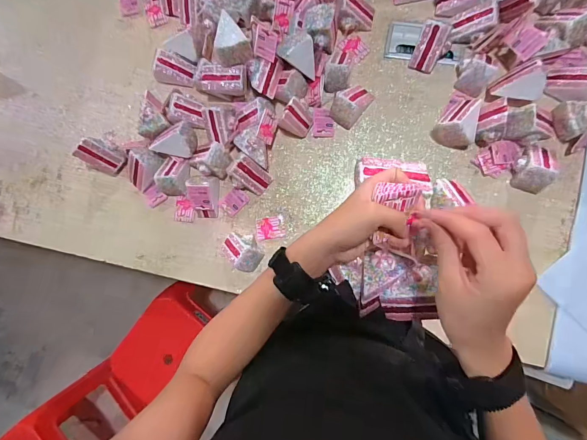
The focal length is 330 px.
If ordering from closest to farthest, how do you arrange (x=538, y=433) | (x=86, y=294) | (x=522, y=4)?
(x=538, y=433) → (x=522, y=4) → (x=86, y=294)

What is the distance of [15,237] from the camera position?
2.603 ft

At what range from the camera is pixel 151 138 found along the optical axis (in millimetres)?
703

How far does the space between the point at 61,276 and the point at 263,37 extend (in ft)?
5.05

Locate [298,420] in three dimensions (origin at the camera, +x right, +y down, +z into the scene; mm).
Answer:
(4, 162, 264)

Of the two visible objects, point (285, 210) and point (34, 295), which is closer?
point (285, 210)

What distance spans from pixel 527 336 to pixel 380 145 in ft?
1.51

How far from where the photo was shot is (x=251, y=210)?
27.12 inches

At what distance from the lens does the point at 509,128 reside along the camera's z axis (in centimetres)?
60.4

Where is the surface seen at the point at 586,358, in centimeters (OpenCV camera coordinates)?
(54.6, 25.7, 59.6)

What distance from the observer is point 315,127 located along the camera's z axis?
0.68 m

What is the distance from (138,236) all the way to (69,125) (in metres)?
0.31

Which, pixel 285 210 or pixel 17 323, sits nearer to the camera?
pixel 285 210

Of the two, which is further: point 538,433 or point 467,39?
point 467,39

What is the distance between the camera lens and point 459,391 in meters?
0.28

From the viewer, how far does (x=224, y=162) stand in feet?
2.19

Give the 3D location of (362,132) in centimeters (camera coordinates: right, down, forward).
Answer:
(14.4, -18.2, 67.0)

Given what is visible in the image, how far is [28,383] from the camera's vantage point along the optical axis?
156.6 centimetres

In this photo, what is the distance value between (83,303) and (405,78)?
174.3cm

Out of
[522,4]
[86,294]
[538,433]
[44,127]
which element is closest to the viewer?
[538,433]

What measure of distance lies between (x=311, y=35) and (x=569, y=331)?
0.75 meters

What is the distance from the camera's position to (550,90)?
60.4cm

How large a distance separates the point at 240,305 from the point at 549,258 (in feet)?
2.00
